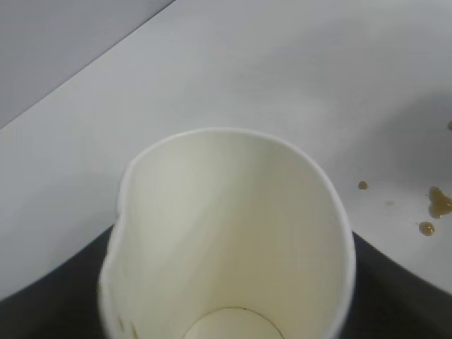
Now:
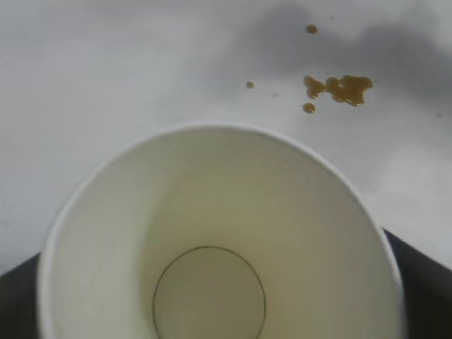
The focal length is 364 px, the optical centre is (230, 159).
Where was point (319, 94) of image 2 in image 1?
[444, 215]
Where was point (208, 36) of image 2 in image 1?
[331, 121]
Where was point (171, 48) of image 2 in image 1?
[291, 131]
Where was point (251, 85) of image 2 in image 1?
[364, 187]
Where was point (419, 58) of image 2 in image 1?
out of view
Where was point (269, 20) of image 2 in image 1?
[405, 109]
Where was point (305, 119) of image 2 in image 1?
[420, 241]
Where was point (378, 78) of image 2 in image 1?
out of view
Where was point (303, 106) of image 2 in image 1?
[420, 224]
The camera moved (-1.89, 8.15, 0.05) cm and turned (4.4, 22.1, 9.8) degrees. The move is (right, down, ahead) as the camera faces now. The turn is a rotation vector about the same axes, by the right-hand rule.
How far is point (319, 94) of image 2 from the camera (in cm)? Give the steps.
Same point in image 1: (444, 215)
Lens distortion: small
Corrected for the turn = (444, 215) rotated by (-4.4, -22.1, -9.8) degrees = (293, 213)
Shift in y = 213 − 94 = 119 px
Pixels from centre = 213 − 159 = 54 px
Depth = (focal length × move down − pixels from centre × move ahead) ÷ shift = (364 × 8.15 − 54 × 0.05) ÷ 119 = (2966.6 − 2.7) ÷ 119 = 2963.9 ÷ 119 = 24.9 cm
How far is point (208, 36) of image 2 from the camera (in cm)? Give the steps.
Same point in image 1: (331, 121)
Lens distortion: small
Corrected for the turn = (331, 121) rotated by (-4.4, -22.1, -9.8) degrees = (183, 146)
Shift in y = 146 − 36 = 110 px
Pixels from centre = 146 − 159 = -13 px
Depth = (focal length × move down − pixels from centre × move ahead) ÷ shift = (364 × 8.15 − (-13) × 0.05) ÷ 110 = (2966.6 − (-0.65)) ÷ 110 = 2967.25 ÷ 110 = 27.0 cm
